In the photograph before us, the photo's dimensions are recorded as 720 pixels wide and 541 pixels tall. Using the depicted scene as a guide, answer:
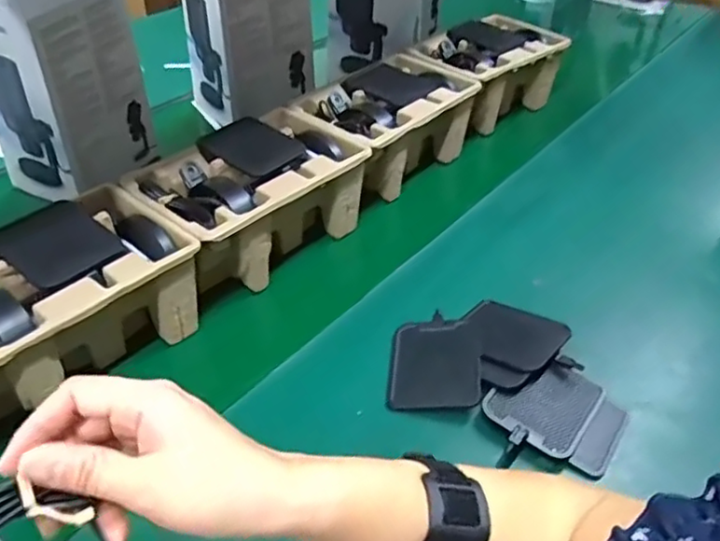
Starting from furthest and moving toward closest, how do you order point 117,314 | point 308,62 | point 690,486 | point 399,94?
point 308,62, point 399,94, point 117,314, point 690,486

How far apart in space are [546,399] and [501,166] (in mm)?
553

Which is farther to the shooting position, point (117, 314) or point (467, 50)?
point (467, 50)

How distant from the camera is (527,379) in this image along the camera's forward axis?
0.55 m

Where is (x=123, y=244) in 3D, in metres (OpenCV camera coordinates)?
(-0.211, -0.023, 0.564)

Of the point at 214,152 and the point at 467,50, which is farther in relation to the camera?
the point at 467,50

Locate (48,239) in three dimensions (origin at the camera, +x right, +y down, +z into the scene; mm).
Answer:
(-270, -27, 548)

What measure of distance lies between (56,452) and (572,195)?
2.381ft

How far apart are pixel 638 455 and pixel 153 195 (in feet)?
1.61

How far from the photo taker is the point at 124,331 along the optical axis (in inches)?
23.70

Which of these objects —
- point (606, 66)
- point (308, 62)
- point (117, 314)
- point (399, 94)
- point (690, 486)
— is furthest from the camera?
point (606, 66)

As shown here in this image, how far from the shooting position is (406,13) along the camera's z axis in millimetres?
1010

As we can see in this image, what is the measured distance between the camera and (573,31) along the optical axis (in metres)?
1.99

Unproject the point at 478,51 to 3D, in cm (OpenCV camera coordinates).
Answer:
(17.9, -32.8, 94.9)

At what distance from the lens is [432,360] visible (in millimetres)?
568

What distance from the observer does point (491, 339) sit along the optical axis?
1.896 ft

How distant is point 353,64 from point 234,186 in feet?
1.68

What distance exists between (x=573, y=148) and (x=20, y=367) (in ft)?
2.27

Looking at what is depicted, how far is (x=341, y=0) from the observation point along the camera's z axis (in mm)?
978

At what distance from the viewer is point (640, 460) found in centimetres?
51.6

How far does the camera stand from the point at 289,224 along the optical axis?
688mm

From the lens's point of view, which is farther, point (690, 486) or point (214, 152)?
point (214, 152)

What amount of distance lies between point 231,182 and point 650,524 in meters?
0.48
